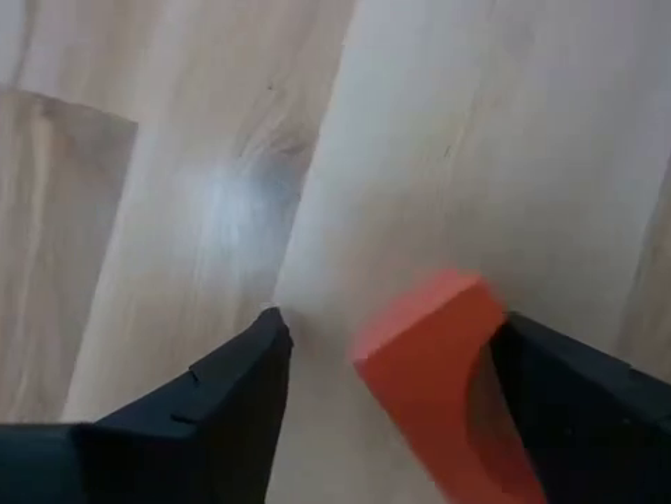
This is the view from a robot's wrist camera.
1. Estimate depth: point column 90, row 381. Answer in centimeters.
Close to 11.7 centimeters.
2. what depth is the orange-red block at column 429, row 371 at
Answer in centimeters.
9.2 centimeters, roughly.
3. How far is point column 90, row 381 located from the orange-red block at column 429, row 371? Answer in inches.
~3.4 inches
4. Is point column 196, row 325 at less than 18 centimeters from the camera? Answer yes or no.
Yes
